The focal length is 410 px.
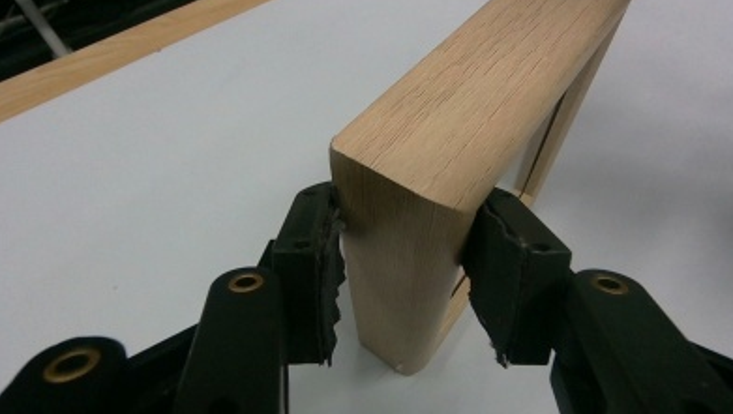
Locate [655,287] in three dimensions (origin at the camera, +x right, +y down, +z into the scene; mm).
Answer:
(135, 38, 189)

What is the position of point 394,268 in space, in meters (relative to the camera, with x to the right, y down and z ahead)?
(0.006, 0.014, 0.090)

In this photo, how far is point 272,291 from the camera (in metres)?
0.06

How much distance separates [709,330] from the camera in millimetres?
176

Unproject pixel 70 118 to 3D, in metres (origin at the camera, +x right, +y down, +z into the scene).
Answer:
(-0.205, -0.061, 0.277)

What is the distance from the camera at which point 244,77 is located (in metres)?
0.30

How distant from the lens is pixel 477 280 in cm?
8.3

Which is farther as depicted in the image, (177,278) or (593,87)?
(593,87)

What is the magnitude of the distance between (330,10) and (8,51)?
1677mm

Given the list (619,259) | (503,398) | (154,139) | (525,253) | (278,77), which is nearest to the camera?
(525,253)

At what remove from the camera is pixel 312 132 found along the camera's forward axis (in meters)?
0.26

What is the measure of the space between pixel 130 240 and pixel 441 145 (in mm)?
201

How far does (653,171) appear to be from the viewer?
0.23m

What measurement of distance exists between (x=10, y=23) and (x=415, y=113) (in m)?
1.98

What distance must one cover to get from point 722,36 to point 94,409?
424 millimetres

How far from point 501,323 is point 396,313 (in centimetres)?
4.0

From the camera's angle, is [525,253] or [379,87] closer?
[525,253]

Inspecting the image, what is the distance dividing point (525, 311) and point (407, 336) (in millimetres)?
57

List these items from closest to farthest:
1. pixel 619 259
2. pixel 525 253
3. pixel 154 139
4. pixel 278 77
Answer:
pixel 525 253
pixel 619 259
pixel 154 139
pixel 278 77

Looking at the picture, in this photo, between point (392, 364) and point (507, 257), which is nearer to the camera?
point (507, 257)

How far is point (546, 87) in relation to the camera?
86 millimetres

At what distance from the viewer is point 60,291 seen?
0.652ft

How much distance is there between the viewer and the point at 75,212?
0.748ft
